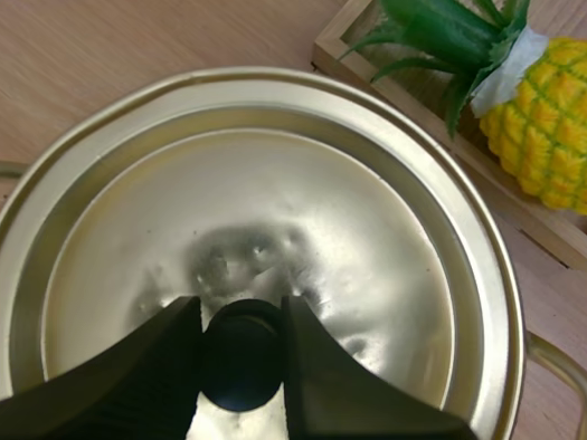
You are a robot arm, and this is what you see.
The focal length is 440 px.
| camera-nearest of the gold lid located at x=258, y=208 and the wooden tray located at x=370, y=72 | gold lid |
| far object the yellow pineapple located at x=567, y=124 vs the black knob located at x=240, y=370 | yellow pineapple |
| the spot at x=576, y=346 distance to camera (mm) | 211 |
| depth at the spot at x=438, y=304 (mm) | 142 |
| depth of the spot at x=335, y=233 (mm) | 143 |
